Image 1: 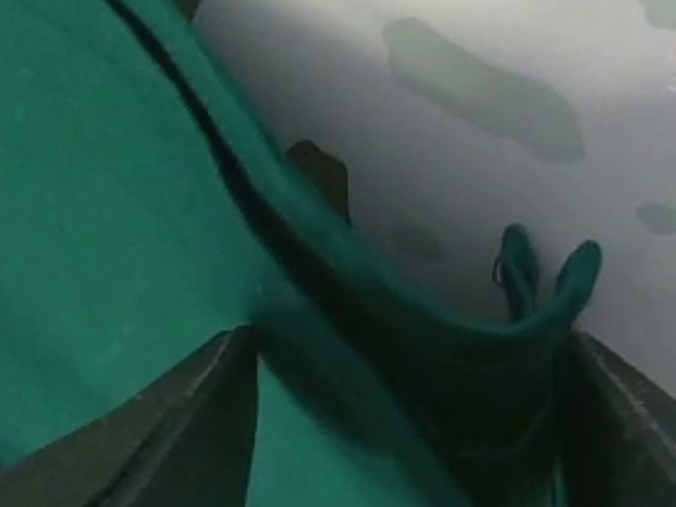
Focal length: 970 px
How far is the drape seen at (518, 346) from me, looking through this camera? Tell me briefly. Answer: 14.4 centimeters, roughly.
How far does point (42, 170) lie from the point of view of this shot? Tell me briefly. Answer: Approximately 18.5 centimeters.
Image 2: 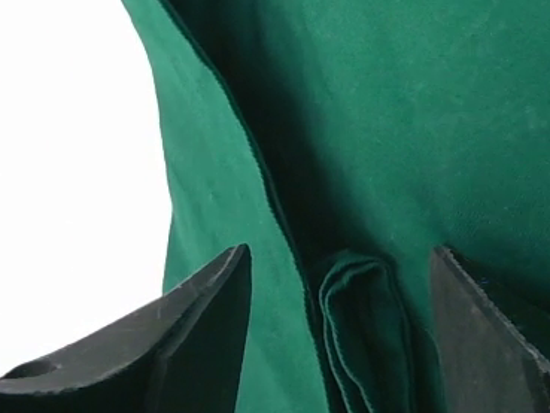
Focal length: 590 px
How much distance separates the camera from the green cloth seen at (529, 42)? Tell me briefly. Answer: Maybe 10.8 centimeters.
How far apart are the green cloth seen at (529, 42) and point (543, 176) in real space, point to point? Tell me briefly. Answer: Roughly 2.7 centimeters.
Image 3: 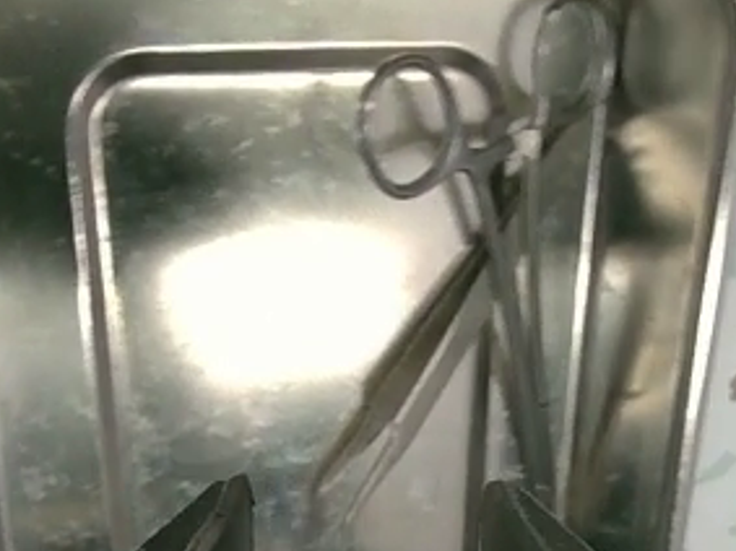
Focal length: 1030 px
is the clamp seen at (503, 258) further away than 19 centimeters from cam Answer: Yes
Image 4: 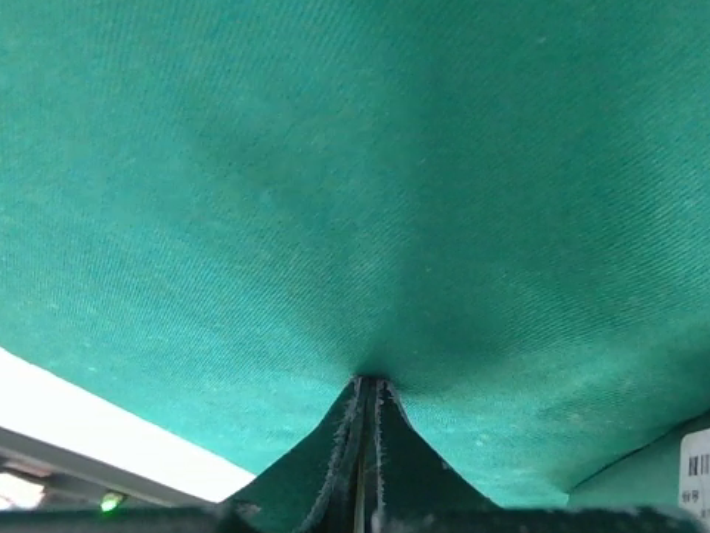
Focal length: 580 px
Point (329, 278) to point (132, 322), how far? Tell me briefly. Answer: ~6.1 centimeters
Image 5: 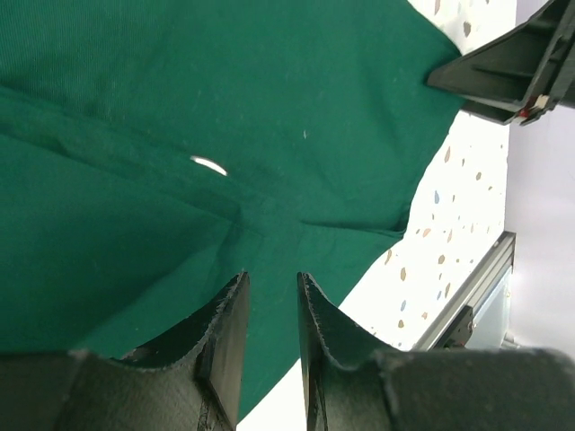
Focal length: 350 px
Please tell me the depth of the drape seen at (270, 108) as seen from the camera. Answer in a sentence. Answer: It's 23.1 centimeters away.
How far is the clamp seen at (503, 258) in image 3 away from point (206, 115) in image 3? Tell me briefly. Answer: Best guess: 7.8 centimeters.
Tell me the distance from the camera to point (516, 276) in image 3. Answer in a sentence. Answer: It's roughly 24.9 centimeters from the lens.
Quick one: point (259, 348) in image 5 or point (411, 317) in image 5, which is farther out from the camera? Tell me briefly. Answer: Looks like point (411, 317) in image 5.
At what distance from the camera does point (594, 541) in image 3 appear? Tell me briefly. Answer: Depth: 27.9 centimeters.
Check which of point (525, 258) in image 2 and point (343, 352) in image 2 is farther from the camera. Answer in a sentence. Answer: Point (343, 352) in image 2 sits farther back.
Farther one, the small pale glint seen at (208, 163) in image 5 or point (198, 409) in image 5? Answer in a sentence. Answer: The small pale glint seen at (208, 163) in image 5 sits farther back.
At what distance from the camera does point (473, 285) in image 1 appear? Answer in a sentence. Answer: It's about 15.4 centimeters away.
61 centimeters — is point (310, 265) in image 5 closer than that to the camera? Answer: Yes
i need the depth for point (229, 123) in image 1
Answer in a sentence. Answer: The depth is 14.9 centimeters.
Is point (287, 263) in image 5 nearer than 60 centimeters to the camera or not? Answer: Yes
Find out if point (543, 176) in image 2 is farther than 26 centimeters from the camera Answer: No
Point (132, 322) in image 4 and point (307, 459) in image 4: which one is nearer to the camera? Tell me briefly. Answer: Point (307, 459) in image 4.
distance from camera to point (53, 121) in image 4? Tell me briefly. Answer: 9.4 centimeters or so.
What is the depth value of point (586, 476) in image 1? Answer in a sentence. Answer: That's 12.2 centimeters.
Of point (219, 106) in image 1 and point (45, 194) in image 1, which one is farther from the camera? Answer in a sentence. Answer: Point (45, 194) in image 1 is the more distant one.
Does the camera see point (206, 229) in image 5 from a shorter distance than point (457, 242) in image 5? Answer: Yes
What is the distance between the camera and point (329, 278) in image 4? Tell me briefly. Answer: 11.2 centimeters.
